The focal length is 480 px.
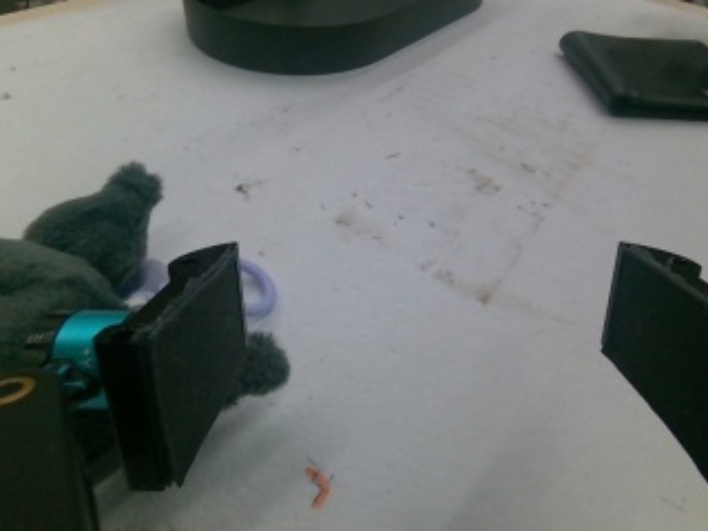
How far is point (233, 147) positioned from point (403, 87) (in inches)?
5.07

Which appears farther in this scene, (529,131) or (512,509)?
(529,131)

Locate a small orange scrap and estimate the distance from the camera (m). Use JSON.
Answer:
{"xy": [319, 485], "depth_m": 0.132}

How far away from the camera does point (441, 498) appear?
0.430 ft

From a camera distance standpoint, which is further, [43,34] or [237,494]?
[43,34]

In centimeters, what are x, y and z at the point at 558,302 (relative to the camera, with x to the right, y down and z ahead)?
(8.1, 1.4, 18.4)

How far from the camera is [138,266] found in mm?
165

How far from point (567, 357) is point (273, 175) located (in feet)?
0.495

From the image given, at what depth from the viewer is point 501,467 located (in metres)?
0.138

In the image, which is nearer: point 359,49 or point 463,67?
point 359,49

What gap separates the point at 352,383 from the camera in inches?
6.10

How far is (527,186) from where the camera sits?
23.8 cm

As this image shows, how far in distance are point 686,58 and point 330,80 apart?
268 millimetres

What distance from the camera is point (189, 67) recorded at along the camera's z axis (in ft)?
1.010

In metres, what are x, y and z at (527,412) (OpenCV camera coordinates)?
(0.056, 0.047, 0.150)

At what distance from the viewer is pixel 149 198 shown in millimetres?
160

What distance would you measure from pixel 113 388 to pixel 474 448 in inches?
4.24

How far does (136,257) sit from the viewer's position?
0.520 feet
